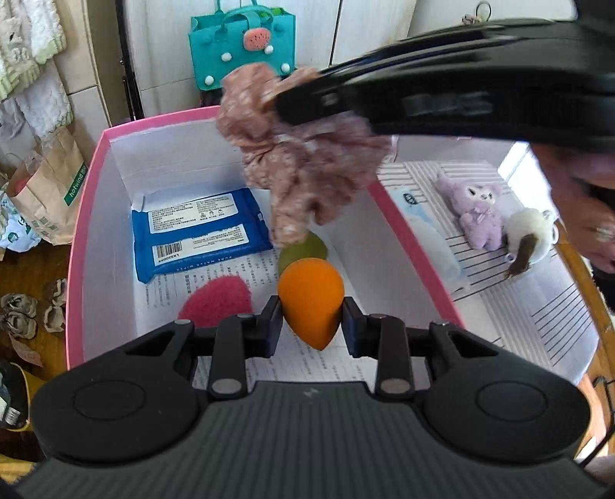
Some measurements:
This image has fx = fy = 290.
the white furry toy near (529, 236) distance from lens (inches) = 10
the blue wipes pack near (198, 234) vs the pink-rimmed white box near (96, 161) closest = pink-rimmed white box
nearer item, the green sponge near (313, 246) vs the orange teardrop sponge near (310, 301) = orange teardrop sponge
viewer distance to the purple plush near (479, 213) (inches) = 12
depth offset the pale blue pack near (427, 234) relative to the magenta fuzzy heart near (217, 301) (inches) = 4
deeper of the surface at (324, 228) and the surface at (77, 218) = surface at (324, 228)
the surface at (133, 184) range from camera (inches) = 10
